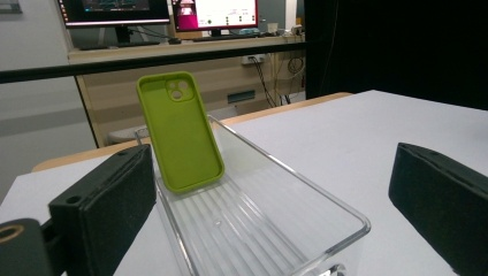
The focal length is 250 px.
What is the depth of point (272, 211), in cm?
24.6
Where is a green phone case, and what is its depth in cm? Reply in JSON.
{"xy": [190, 163], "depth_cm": 31.0}
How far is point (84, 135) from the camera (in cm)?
127.2
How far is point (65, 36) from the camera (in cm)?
123.3
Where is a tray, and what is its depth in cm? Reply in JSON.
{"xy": [259, 224], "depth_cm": 24.8}
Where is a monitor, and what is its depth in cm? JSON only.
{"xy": [214, 15], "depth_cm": 174.8}
